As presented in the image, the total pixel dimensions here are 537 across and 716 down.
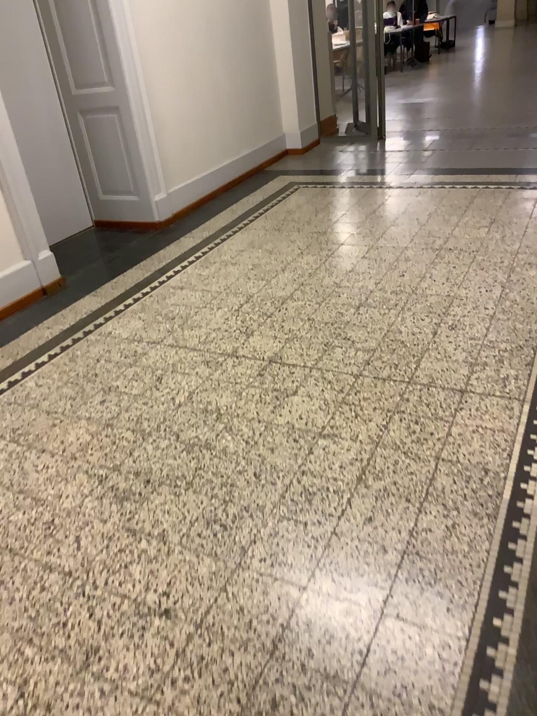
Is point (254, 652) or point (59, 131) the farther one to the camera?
point (59, 131)

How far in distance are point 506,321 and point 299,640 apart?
5.80 feet

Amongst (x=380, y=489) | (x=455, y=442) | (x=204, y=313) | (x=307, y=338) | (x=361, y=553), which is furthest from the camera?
(x=204, y=313)

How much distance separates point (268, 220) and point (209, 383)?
218 cm

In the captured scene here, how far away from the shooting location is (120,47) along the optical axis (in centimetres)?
400

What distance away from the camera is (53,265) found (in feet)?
12.1

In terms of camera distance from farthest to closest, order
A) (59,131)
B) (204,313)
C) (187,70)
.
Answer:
(187,70), (59,131), (204,313)

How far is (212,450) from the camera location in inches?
82.0

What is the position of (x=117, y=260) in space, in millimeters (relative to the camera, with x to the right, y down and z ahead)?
(-1009, -607, 4004)

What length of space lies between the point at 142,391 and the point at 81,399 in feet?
0.85

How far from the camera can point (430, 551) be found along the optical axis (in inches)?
62.7

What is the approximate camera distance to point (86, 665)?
141cm

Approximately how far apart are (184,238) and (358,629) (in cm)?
327

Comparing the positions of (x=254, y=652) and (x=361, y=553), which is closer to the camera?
(x=254, y=652)

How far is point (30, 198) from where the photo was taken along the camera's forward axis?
4008 millimetres

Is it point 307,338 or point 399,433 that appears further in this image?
point 307,338

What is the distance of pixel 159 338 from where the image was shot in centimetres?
289

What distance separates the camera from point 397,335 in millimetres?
2650

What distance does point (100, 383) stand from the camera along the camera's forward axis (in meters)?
2.58

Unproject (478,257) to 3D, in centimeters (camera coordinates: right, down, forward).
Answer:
(118, -52, 333)

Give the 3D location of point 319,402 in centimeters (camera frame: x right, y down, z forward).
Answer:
(20, 20, 226)

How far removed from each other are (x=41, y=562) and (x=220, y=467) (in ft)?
2.00

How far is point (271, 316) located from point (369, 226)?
4.58 ft
